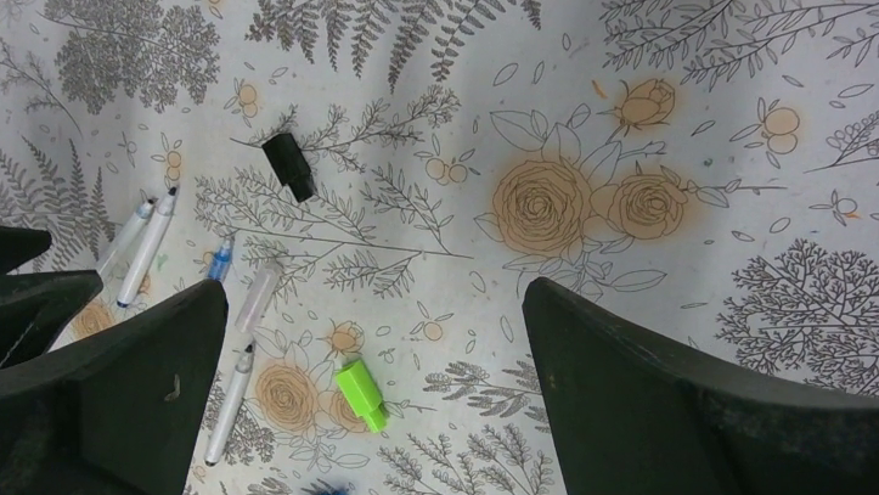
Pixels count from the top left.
If the green cap seen at 359,389 started tipping sideways toward the white pen seen at 165,206, which side of the green cap seen at 359,389, right or left as the camera sees it, would need a brace?
Answer:
left
A person facing the same way as the camera: which side of the green cap seen at 359,389 is the white pen seen at 165,206 on for them, left or right?
Answer:
left
Turn the image a quarter turn counterclockwise. Which of the black cap seen at 280,148 or the green cap seen at 359,389 would then be further right?
Answer:
the green cap
Suppose the image is a map with north at the top. Is the white pen seen at 165,206 north of the green cap seen at 359,389?
Answer:
yes
